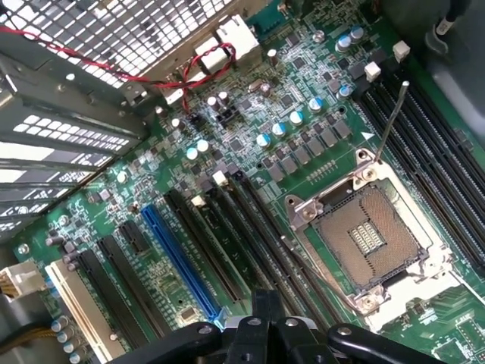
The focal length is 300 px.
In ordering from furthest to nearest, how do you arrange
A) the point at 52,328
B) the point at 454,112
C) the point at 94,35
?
the point at 52,328 > the point at 454,112 > the point at 94,35

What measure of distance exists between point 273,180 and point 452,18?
0.132 meters

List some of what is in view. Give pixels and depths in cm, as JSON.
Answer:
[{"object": "motherboard", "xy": [257, 129], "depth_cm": 20.8}, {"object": "empty chip socket", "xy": [372, 243], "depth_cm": 19.8}]

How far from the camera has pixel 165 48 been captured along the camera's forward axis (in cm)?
17.4

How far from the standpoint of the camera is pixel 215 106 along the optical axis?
0.666ft

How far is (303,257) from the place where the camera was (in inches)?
8.05

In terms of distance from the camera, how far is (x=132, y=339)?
0.211 metres

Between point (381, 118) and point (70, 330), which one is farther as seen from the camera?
point (70, 330)

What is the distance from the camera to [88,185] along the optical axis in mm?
226

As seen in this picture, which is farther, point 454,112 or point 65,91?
point 454,112

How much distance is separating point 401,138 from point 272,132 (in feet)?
0.277

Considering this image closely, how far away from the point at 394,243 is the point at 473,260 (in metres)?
0.047

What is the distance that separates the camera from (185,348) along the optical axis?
8.4cm

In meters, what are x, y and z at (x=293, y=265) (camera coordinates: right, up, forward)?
(0.035, -0.055, 0.205)

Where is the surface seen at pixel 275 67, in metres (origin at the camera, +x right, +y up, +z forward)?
(0.024, 0.082, 0.206)

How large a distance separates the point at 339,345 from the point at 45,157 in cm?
17.0

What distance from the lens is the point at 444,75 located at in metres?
0.184

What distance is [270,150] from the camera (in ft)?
0.679
